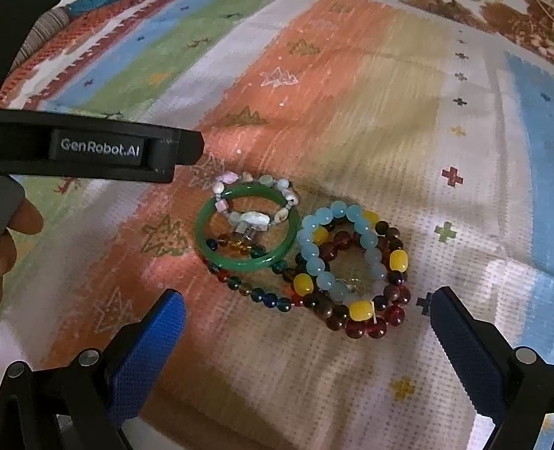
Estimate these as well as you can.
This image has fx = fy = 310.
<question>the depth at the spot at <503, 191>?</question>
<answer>roughly 20.6 centimetres</answer>
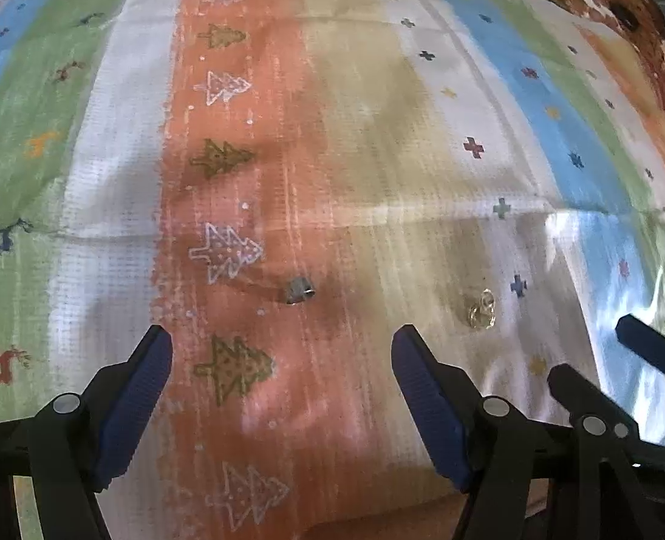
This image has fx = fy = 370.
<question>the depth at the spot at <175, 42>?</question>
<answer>roughly 24.8 centimetres</answer>
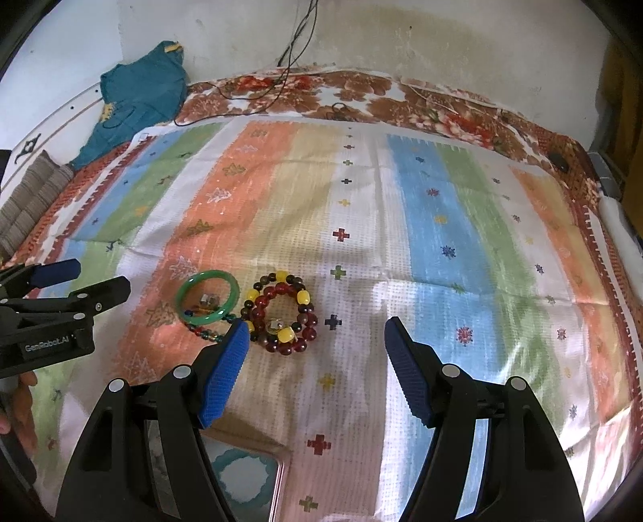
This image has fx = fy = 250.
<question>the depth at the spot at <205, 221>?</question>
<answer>roughly 30.7 centimetres</answer>
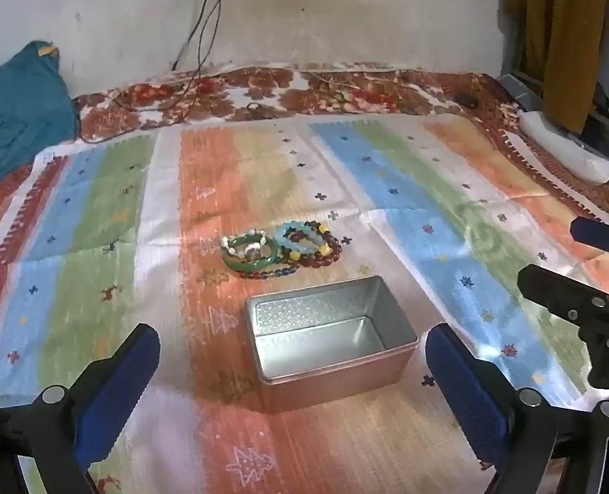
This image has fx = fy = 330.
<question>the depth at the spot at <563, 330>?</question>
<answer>roughly 34.4 centimetres</answer>
